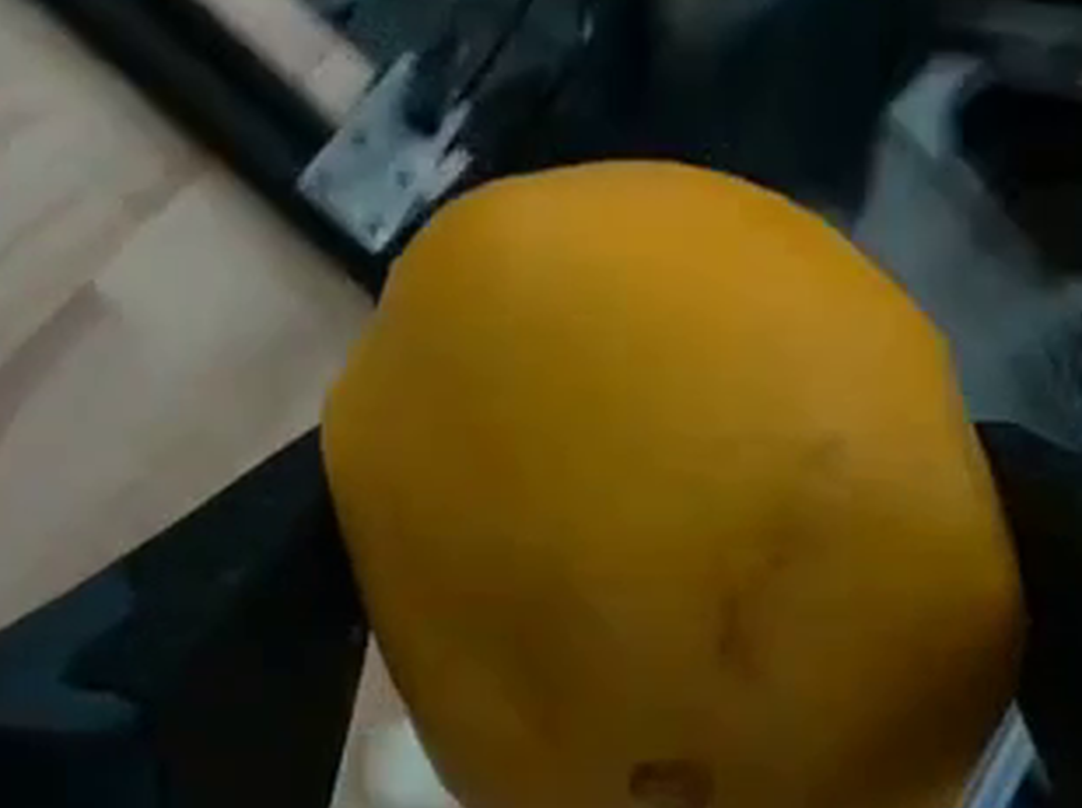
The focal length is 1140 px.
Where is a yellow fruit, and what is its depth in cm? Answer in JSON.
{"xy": [660, 480], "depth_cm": 7.8}
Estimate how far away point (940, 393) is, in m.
0.09
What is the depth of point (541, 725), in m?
0.08
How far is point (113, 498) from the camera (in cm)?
36.3
